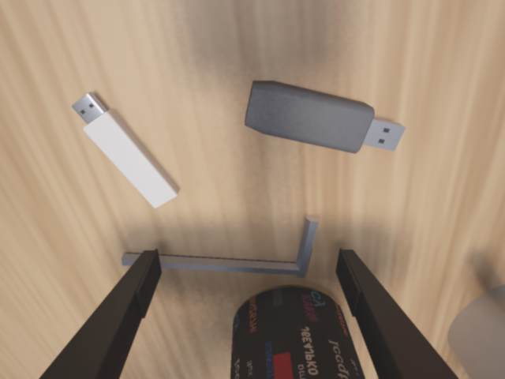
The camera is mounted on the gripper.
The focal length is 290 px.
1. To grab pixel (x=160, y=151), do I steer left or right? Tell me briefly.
Left, that's it.
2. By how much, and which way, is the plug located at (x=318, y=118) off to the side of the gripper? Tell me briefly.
I'd say 2.0 cm right.
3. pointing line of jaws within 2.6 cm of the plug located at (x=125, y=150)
no
